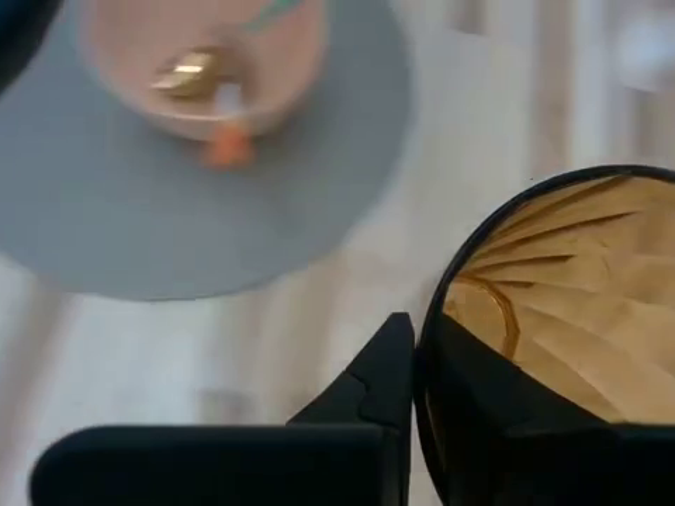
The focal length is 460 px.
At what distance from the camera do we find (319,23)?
31.5 cm

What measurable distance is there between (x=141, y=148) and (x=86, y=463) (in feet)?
1.16

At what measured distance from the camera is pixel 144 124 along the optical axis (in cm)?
35.9

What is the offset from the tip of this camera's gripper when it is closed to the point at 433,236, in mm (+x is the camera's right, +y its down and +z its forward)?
(56, -33, 245)

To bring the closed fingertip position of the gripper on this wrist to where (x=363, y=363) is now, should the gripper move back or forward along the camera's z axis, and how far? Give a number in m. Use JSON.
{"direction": "back", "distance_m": 0.030}

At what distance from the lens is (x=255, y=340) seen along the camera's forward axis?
0.32 m

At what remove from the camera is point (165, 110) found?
283mm

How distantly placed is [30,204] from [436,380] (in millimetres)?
343

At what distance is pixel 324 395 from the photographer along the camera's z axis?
0.221ft

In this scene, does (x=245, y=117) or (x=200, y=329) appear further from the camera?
(x=200, y=329)

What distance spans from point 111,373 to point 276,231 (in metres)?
0.14

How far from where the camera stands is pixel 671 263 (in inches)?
4.60

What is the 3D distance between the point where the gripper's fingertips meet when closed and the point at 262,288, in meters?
0.23

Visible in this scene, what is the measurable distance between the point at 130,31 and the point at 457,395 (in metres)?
0.36

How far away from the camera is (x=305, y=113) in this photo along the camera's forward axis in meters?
0.37

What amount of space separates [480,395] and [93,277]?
316mm

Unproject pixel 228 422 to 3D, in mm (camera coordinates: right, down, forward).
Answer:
(-70, 110, 302)

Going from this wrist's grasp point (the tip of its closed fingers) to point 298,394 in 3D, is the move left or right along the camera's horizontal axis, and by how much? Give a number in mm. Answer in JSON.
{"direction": "left", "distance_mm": 46}

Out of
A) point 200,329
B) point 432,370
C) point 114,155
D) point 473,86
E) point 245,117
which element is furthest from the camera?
point 473,86

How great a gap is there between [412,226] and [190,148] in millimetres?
180

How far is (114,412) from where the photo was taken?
0.982 feet

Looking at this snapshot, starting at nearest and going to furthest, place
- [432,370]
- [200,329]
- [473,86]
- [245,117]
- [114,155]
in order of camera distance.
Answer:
[432,370] → [245,117] → [200,329] → [114,155] → [473,86]

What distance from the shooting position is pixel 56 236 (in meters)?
0.33

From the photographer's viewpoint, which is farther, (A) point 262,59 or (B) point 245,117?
(A) point 262,59

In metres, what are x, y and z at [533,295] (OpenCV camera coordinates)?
(0.056, 0.012, 0.124)

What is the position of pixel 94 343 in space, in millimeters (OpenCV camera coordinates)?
(-158, 60, 311)

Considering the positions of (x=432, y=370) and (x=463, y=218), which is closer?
(x=432, y=370)
